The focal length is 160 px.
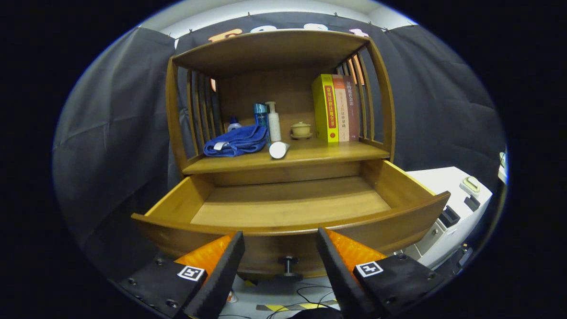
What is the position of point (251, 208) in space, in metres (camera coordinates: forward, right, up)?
(0.365, -0.079, -0.138)

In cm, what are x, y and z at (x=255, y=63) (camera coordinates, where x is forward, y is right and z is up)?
(49.5, -10.3, 43.1)

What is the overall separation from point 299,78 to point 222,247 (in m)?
0.71

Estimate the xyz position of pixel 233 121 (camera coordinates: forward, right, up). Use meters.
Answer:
(0.617, -0.206, 0.184)

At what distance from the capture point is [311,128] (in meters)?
0.66

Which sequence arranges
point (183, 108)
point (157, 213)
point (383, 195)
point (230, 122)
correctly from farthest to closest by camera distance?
point (183, 108), point (230, 122), point (383, 195), point (157, 213)

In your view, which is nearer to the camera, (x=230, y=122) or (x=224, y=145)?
(x=224, y=145)

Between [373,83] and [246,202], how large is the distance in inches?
42.32

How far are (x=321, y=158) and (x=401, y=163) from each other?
101.3cm

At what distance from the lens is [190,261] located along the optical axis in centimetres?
7.1

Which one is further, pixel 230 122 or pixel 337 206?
pixel 230 122

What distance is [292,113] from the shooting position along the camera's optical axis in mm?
648

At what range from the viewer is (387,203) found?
1.034 feet

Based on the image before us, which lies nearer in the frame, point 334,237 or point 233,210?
point 334,237

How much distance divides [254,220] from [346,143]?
1.218 ft

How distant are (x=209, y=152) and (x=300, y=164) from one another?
0.929ft

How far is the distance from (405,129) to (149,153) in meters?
1.63

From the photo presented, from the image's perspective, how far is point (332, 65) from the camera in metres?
0.55

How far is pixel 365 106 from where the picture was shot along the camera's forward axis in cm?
44.8

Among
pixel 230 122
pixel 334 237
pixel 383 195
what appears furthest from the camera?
pixel 230 122

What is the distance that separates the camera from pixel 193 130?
1.366 ft

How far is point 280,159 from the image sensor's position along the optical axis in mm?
349

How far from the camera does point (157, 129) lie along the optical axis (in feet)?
2.21
